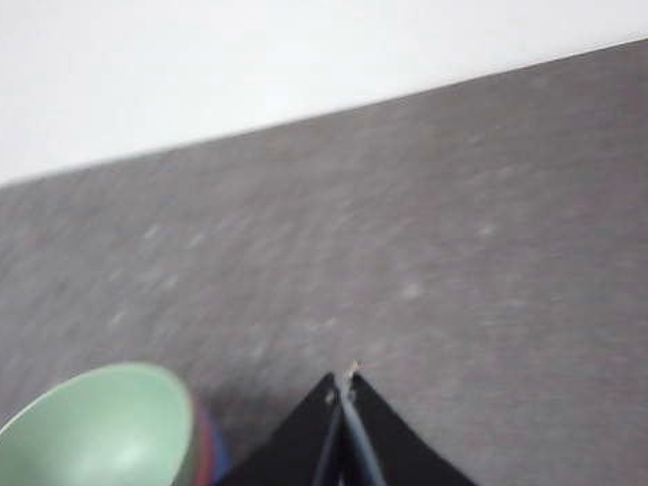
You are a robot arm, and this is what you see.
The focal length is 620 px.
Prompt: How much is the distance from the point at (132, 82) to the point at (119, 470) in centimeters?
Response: approx 56.9 cm

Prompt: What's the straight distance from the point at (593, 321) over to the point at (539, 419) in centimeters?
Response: Just about 8.8 cm.

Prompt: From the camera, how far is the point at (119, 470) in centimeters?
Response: Close to 45.0 cm.

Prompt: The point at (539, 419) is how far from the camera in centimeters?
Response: Its depth is about 39.5 cm.

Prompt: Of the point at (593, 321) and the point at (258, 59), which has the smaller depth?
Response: Going with the point at (593, 321).

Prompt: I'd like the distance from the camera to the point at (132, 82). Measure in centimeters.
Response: The camera is 85.6 cm from the point at (132, 82).

